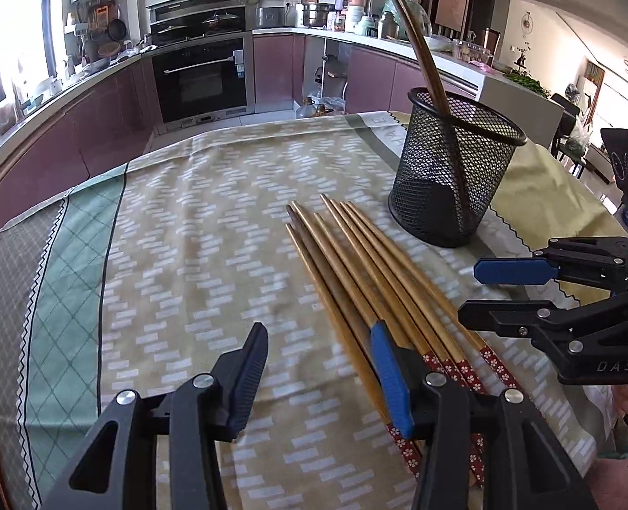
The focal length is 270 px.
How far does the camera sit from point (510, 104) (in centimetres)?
56.9

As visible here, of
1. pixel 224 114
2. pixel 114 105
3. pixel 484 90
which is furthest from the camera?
pixel 224 114

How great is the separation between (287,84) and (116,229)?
93.73 inches

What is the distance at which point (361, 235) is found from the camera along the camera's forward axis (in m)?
0.19

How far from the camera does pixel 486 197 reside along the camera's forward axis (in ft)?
0.53

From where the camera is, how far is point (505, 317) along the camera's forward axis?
0.11 m

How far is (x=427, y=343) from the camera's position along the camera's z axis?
138mm

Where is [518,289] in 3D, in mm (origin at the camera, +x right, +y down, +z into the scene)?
(156, 26, 165)

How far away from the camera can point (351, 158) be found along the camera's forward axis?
0.27 meters

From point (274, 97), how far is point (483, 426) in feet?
8.36

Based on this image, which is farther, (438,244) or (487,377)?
(438,244)

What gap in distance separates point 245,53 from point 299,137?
2.13m

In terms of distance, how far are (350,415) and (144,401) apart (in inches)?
3.66

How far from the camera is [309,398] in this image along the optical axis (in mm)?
122

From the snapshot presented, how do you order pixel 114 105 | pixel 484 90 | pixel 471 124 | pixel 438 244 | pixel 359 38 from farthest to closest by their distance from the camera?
pixel 114 105 > pixel 359 38 > pixel 484 90 > pixel 438 244 > pixel 471 124

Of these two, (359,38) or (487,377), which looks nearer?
(487,377)

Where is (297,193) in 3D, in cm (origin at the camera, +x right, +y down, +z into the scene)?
(-1.4, -5.2, 22.5)

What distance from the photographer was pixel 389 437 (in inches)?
4.25

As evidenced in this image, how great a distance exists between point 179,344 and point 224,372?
6.8 centimetres

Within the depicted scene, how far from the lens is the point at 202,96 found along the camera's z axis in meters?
1.88

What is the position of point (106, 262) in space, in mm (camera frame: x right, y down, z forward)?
(-162, 5, 167)

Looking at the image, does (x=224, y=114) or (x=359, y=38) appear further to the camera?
(x=224, y=114)

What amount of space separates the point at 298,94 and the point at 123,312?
2380 mm
